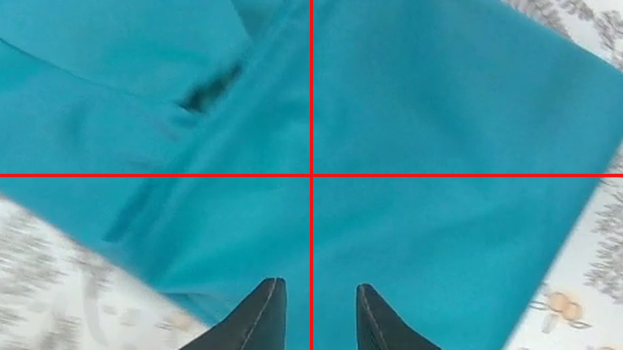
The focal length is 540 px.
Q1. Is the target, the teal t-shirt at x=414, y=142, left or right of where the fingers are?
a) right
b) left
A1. a)

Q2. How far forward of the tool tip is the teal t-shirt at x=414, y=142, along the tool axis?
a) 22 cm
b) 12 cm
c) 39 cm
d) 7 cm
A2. b)

